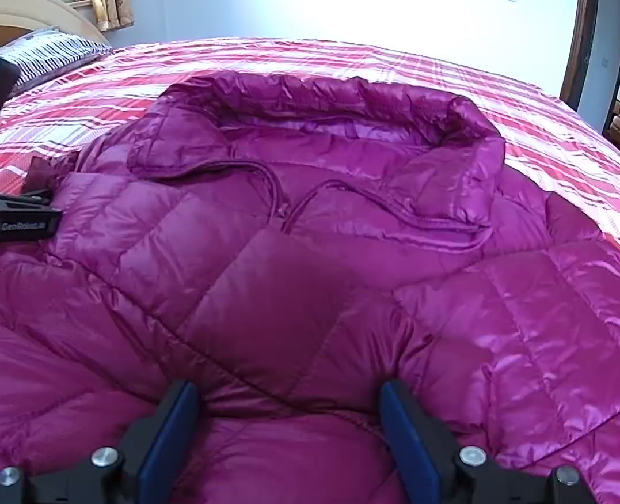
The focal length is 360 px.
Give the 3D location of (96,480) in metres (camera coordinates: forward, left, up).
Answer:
(0.054, 0.046, -0.048)

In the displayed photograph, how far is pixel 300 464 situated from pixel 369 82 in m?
0.234

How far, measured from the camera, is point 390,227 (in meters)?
0.172

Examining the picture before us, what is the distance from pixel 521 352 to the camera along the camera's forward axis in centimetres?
11.4

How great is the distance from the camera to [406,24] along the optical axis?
1636mm

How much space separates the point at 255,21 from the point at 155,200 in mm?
2116

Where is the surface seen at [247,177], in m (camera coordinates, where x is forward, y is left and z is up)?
(0.196, 0.035, 0.043)

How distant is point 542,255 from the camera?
0.499 ft

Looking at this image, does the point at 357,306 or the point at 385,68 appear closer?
the point at 357,306

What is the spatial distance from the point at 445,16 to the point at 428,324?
209.9cm

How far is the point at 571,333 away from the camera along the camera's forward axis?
0.379 feet

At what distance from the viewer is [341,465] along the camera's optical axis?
8.9 centimetres

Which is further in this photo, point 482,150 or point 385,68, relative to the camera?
point 385,68

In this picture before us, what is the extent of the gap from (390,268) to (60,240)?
167mm

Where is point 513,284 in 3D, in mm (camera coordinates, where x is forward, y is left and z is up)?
(137, -90, -12)

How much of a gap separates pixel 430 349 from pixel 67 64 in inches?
52.97

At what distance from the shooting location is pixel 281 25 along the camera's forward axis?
5.783 feet

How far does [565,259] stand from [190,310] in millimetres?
180

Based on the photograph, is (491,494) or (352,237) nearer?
(491,494)

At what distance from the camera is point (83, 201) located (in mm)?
169

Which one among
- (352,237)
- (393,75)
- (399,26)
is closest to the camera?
(352,237)

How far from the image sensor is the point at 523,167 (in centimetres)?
28.3

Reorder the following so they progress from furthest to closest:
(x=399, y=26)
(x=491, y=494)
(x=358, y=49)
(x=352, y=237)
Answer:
(x=399, y=26), (x=358, y=49), (x=352, y=237), (x=491, y=494)
